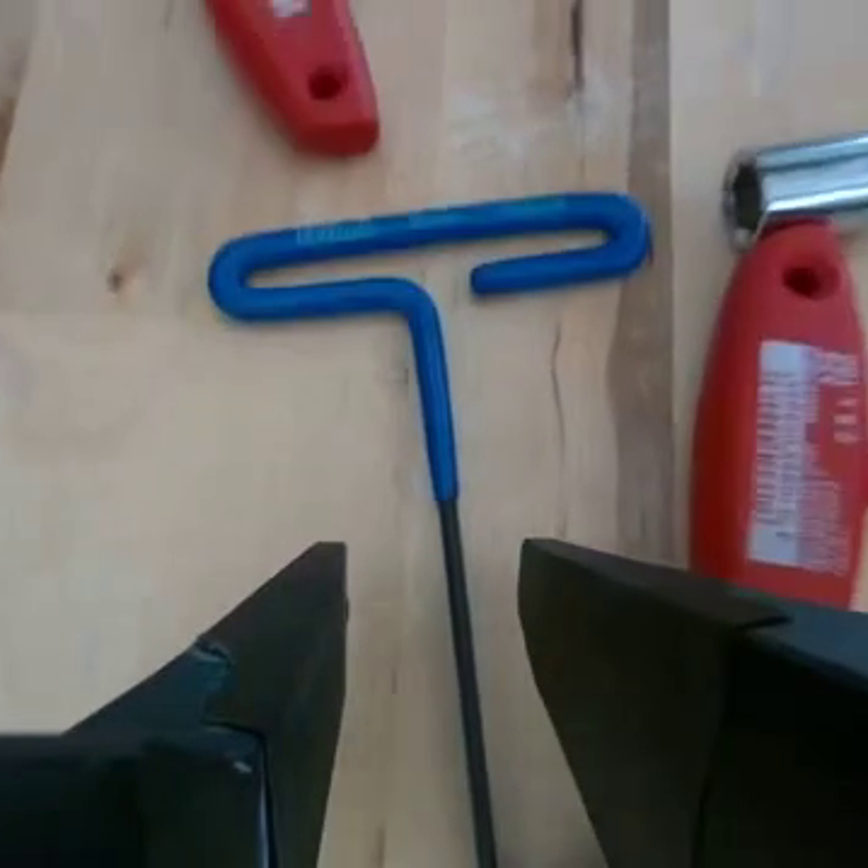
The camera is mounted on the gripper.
Measured sideways from the fingers, the position of the red-handled socket driver near [779, 395] is 51 mm right.
Centering the claw on the blue T-handle hex key near [434, 385] means moving it 0 mm left and 18 mm up.
In the gripper's camera frame, the direction toward the red-handled socket driver near [779, 395] is up.
